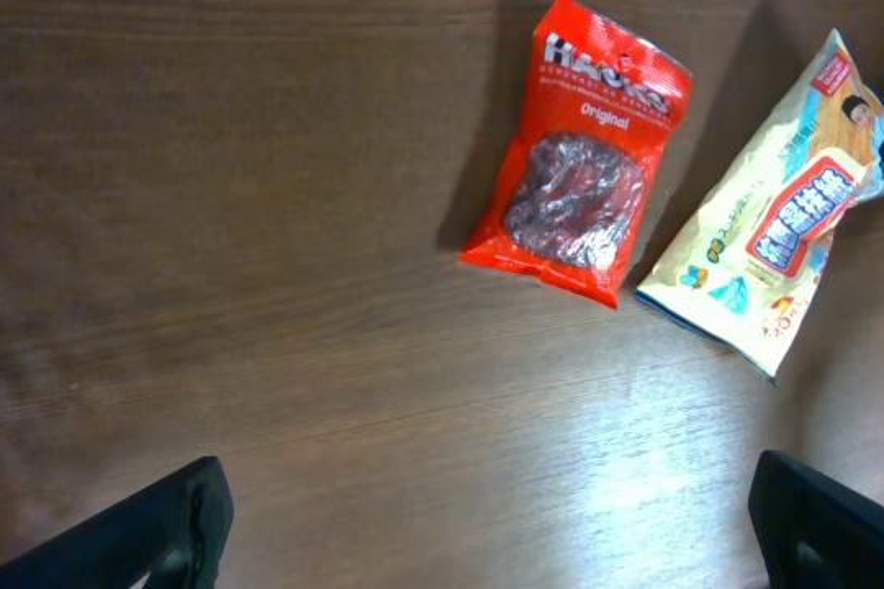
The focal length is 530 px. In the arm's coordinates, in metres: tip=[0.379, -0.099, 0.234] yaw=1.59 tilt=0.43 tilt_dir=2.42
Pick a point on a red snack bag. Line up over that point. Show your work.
Red snack bag: at (608, 89)
Spot straight below the gripper: (372, 295)
Offset right in the picture ≈ 0.134 m
Offset up in the picture ≈ 0.124 m
Picture right, in the arm's axes = (cos(yaw), sin(yaw)) = (cos(1.59), sin(1.59)) = (-0.019, 1.000)
Picture up, in the arm's axes = (-sin(yaw), cos(yaw)) = (-1.000, -0.019)
Move = offset right · picture right + offset up · picture up = 0.134 · (-0.019, 1.000) + 0.124 · (-1.000, -0.019) = (-0.127, 0.132) m
Target = tip + move = (0.379, -0.099) + (-0.127, 0.132) = (0.252, 0.033) m
Length of the move = √((-0.127)² + 0.132²) = 0.183 m
Lined up before the move (within 0.02 m)? 0.183 ≥ 0.02, so no
